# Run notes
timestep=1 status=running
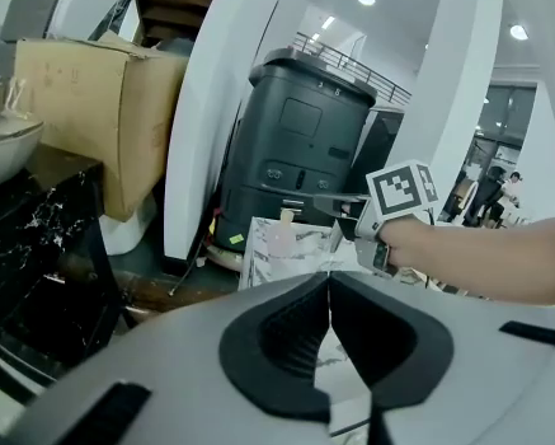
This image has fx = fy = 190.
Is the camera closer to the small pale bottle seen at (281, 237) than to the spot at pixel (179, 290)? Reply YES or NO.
YES
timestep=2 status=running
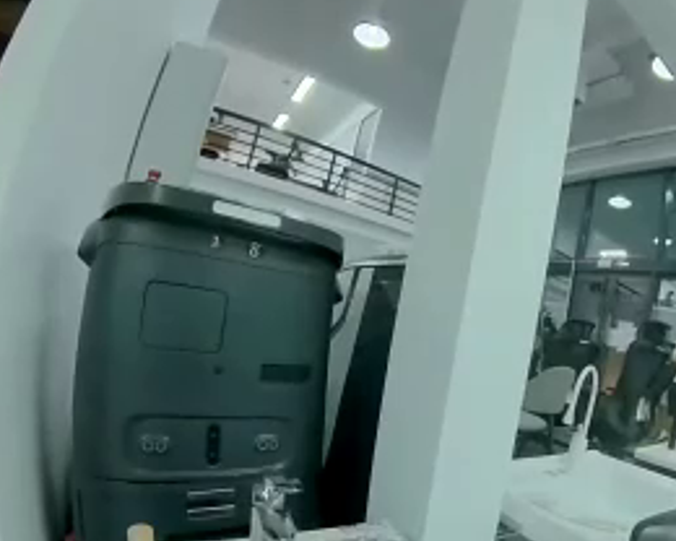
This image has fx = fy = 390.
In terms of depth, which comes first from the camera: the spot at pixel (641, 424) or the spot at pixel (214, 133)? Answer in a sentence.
The spot at pixel (641, 424) is closest.
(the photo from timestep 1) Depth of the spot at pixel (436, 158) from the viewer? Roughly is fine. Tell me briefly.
Around 499 mm.
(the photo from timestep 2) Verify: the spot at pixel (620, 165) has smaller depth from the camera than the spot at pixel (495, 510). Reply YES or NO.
NO
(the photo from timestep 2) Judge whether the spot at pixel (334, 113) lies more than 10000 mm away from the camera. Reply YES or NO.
NO
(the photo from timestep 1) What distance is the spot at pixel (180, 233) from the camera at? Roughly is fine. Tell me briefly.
Close to 798 mm.
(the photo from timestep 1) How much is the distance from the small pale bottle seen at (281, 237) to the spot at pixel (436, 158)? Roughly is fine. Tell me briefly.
599 mm
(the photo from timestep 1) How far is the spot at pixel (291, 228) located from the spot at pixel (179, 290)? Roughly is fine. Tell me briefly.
~648 mm
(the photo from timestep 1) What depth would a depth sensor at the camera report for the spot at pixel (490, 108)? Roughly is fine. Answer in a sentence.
The spot at pixel (490, 108) sits about 2555 mm away.
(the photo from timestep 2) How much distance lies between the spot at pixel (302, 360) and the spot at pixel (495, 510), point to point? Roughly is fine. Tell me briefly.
553 mm
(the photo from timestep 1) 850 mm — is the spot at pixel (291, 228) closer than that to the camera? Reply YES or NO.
YES
